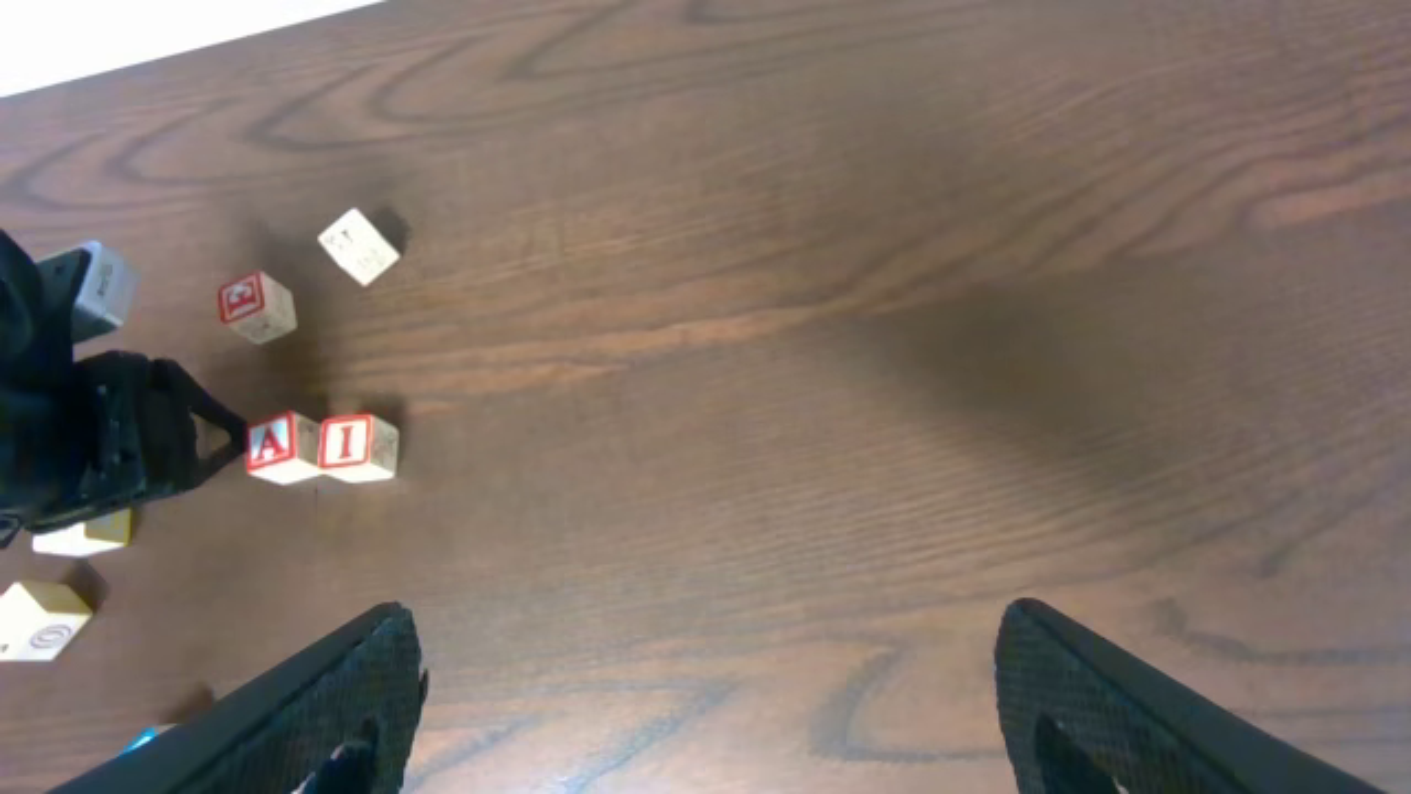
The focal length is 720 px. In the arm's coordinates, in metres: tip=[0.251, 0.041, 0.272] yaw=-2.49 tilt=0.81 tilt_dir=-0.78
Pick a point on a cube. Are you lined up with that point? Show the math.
Cube: at (256, 301)
Spot straight below the gripper: (780, 669)
Gap right in the picture ~ -0.311 m
Gap up in the picture ~ 0.206 m
Picture right, in the arm's axes = (cos(yaw), sin(yaw)) = (cos(-2.49), sin(-2.49)) = (-0.795, -0.606)
Picture up, in the arm's axes = (-sin(yaw), cos(yaw)) = (0.606, -0.795)
Move = gap right * picture right + gap up * picture up = -0.311 * (-0.795, -0.606) + 0.206 * (0.606, -0.795) = (0.372, 0.025) m
Goal = tip + move = (0.251, 0.041) + (0.372, 0.025) = (0.623, 0.066) m
Length of the move = sqrt(0.372**2 + 0.025**2) = 0.373 m
Lined up (within 0.02 m)? 0.373 >= 0.02, so no
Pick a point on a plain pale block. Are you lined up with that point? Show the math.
Plain pale block: at (356, 243)
Spot straight below the gripper: (780, 669)
Gap right in the picture ~ -0.252 m
Gap up in the picture ~ 0.242 m
Picture right, in the arm's axes = (cos(yaw), sin(yaw)) = (cos(-2.49), sin(-2.49)) = (-0.795, -0.606)
Picture up, in the arm's axes = (-sin(yaw), cos(yaw)) = (0.606, -0.795)
Move = gap right * picture right + gap up * picture up = -0.252 * (-0.795, -0.606) + 0.242 * (0.606, -0.795) = (0.347, -0.040) m
Goal = tip + move = (0.251, 0.041) + (0.347, -0.040) = (0.598, 0.001) m
Length of the move = sqrt(0.347**2 + (-0.040)**2) = 0.349 m
Lined up (within 0.02 m)? 0.349 >= 0.02, so no
